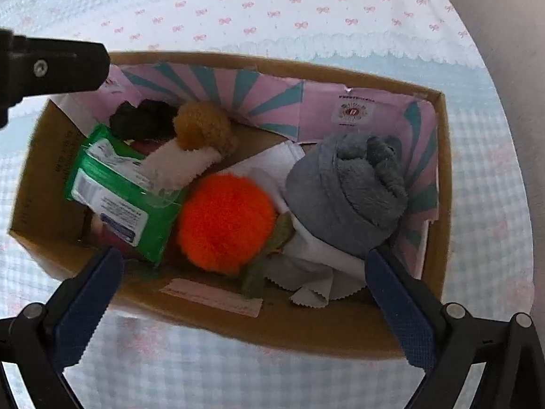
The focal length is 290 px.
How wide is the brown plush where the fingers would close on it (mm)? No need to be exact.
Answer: approximately 46 mm
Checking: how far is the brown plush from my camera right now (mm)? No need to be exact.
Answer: approximately 206 mm
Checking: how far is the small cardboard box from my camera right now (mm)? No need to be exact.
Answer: approximately 217 mm
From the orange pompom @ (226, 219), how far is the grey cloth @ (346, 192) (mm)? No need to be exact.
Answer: approximately 72 mm
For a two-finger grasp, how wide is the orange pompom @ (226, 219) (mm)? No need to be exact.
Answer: approximately 55 mm
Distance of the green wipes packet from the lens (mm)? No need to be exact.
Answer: approximately 189 mm
